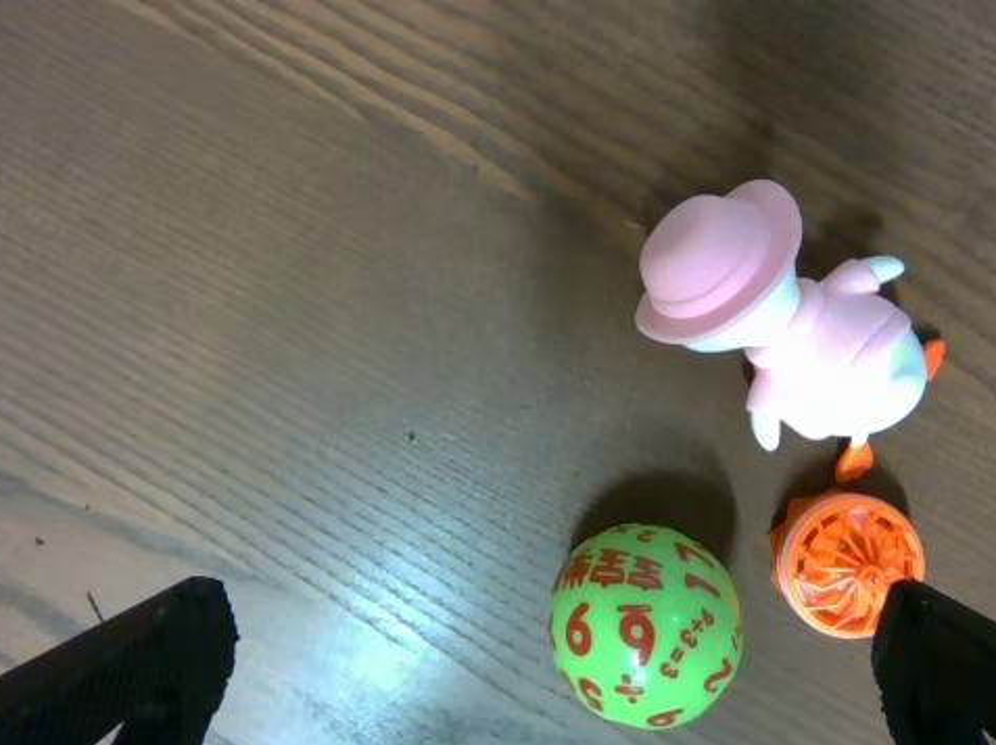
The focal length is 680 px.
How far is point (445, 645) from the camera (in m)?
0.270
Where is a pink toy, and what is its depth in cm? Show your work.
Location: (844, 366)
Edge pixels: (661, 224), (909, 412)
Size in pixels = sqrt((909 - 661)^2 + (412 - 224)^2) = 311 px
Actual size ≈ 10.3 cm
Distance from the camera = focal length * actual size / size in pixels = 680 * 10.3 / 311 = 22.5 cm
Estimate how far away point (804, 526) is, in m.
0.244
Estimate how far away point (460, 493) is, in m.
0.269
